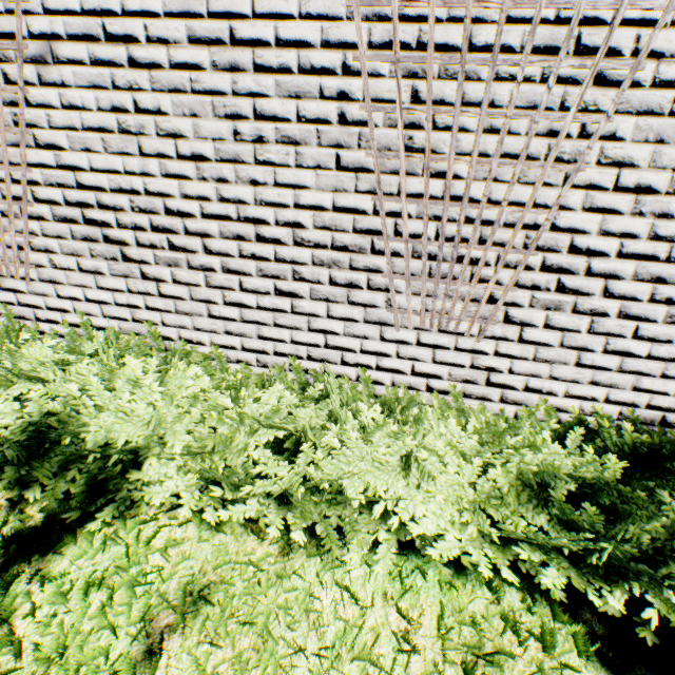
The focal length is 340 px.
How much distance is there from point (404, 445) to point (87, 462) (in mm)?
1896

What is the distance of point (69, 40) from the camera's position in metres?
2.00

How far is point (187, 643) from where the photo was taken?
5.80ft

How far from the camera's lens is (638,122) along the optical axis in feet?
5.63

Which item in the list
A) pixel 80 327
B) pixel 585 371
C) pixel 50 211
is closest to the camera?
pixel 585 371

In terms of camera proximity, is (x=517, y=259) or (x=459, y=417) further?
(x=459, y=417)

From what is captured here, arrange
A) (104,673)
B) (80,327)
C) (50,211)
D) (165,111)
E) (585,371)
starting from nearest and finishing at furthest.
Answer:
(104,673) → (165,111) → (585,371) → (50,211) → (80,327)

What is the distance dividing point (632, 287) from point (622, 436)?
86 centimetres

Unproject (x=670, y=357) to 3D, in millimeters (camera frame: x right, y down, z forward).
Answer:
(2066, 121, 2096)

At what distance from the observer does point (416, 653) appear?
1.74 metres

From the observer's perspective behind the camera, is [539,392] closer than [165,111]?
No

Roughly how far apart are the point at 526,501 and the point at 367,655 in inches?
44.1

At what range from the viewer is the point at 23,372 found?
210cm

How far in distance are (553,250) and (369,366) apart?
1.35 meters

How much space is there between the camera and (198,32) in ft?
6.17

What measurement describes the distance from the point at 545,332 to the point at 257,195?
6.69 feet

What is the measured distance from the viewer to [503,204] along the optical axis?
75.5 inches

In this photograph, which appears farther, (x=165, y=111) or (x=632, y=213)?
(x=165, y=111)

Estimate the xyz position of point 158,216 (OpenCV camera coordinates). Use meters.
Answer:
(-1.22, -0.82, 2.30)

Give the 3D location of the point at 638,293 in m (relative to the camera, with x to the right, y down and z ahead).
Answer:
(1.78, -0.26, 2.00)

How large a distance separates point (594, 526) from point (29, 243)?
396 cm

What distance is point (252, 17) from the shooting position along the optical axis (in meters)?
1.82

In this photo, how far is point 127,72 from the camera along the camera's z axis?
2.01 meters
